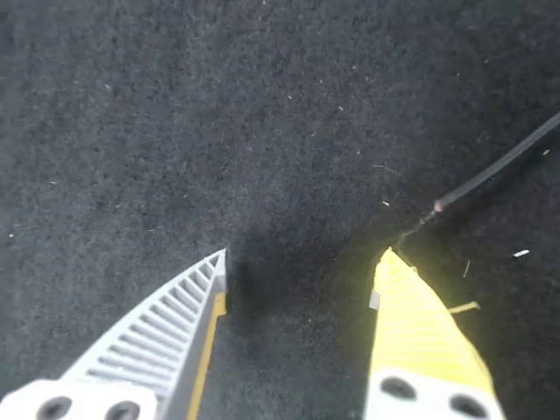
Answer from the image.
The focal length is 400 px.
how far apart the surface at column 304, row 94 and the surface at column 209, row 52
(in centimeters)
roughly 3.2 centimeters
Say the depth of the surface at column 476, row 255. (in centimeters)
12.5 centimeters, roughly.
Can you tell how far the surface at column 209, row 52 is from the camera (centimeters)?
I'd estimate 12.2 centimeters.
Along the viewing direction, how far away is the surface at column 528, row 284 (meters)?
Its depth is about 0.126 meters.
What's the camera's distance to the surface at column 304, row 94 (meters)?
I'd say 0.123 meters.
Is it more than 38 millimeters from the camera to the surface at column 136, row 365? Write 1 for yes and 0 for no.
1
